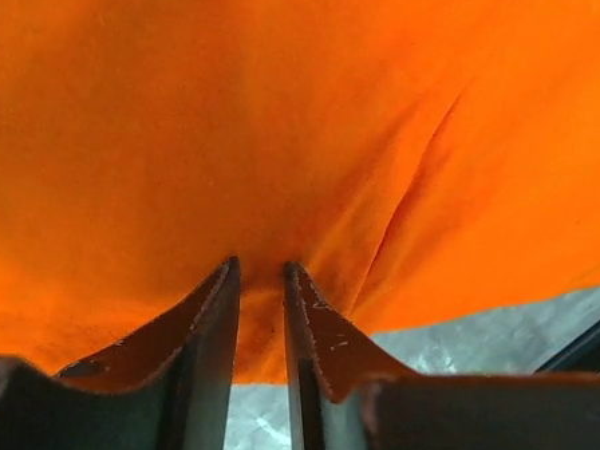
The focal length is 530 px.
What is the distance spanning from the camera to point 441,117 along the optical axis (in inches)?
5.57

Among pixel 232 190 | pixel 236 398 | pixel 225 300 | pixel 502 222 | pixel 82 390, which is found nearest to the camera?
pixel 82 390

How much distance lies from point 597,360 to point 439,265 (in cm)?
12.5

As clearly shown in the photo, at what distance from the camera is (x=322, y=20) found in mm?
121

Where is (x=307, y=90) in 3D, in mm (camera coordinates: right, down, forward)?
(2, -33, 127)

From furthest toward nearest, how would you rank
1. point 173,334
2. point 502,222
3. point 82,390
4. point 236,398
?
point 236,398 → point 502,222 → point 173,334 → point 82,390

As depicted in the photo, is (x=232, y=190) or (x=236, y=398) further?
(x=236, y=398)

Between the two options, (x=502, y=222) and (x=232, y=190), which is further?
(x=502, y=222)

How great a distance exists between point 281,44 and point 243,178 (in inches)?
1.37

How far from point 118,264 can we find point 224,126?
0.045m

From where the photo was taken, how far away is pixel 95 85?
0.370ft

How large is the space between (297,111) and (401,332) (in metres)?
0.099

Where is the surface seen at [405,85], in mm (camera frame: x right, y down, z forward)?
(27, -36, 135)

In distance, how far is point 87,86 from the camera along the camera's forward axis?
112mm

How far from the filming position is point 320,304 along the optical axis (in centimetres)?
10.8

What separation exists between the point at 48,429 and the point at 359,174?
11.3cm

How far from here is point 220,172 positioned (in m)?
0.133

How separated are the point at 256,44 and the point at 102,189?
0.051m

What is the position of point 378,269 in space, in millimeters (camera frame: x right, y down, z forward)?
(23, 13, 158)

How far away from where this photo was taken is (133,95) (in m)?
0.117

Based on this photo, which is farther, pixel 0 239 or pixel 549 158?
pixel 549 158

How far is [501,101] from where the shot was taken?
14.1cm

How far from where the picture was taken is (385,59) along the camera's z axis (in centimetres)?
13.0
